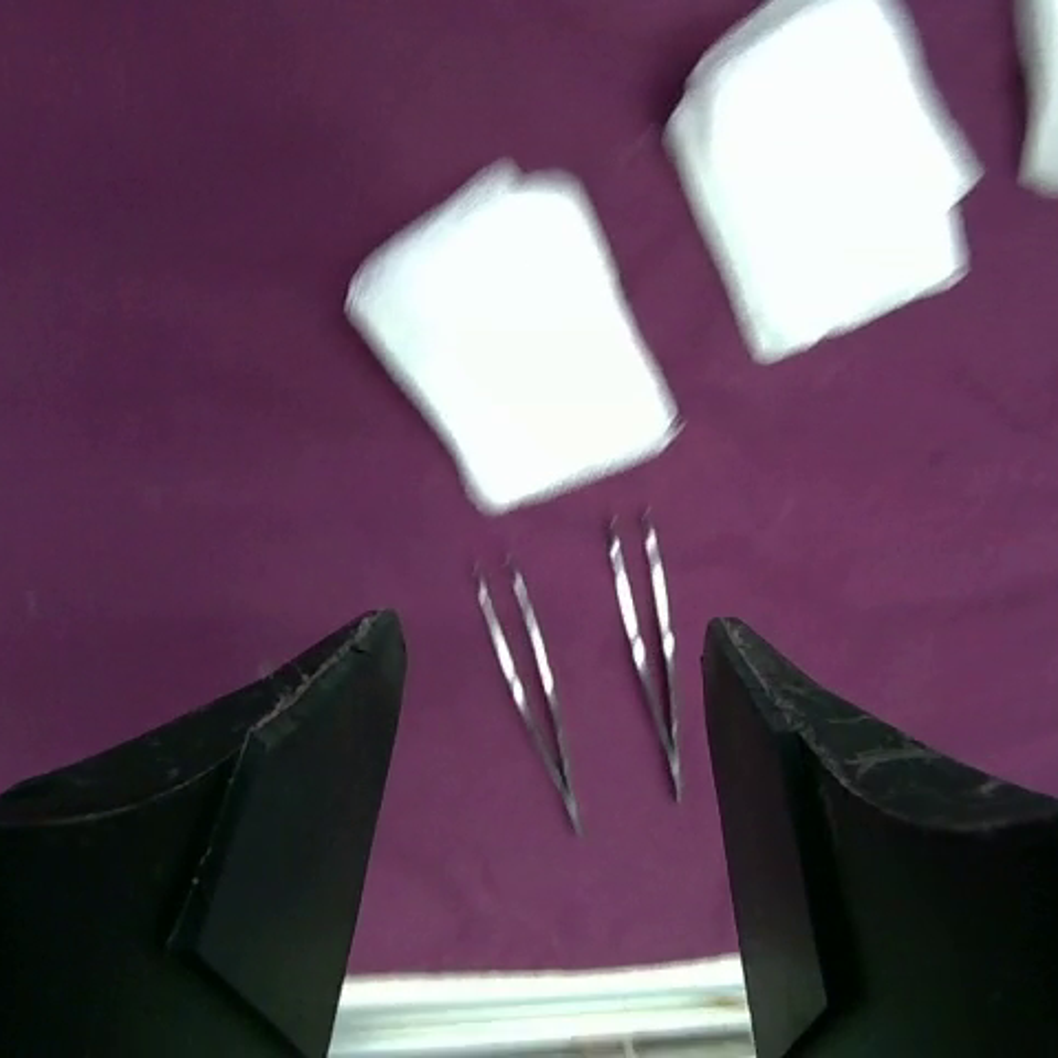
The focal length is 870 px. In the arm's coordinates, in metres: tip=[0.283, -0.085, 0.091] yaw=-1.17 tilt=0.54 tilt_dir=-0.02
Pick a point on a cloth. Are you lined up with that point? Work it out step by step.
Cloth: pixel (825, 164)
Where the gripper would land: (493, 495)
Offset right in the picture: about 0.077 m
Offset up in the picture: about 0.075 m
Picture right, in the arm's axes = (cos(yaw), sin(yaw)) = (cos(-1.17), sin(-1.17)) = (0.390, -0.921)
Picture up, in the arm's axes = (-sin(yaw), cos(yaw)) = (0.921, 0.390)
Move = offset right * picture right + offset up * picture up = 0.077 * (0.390, -0.921) + 0.075 * (0.921, 0.390) = (0.099, -0.042) m
Goal = tip + move = (0.283, -0.085) + (0.099, -0.042) = (0.382, -0.127) m
Length of the move = sqrt(0.099^2 + (-0.042)^2) = 0.108 m
Lined up (within 0.02 m)? 0.108 >= 0.02, so no
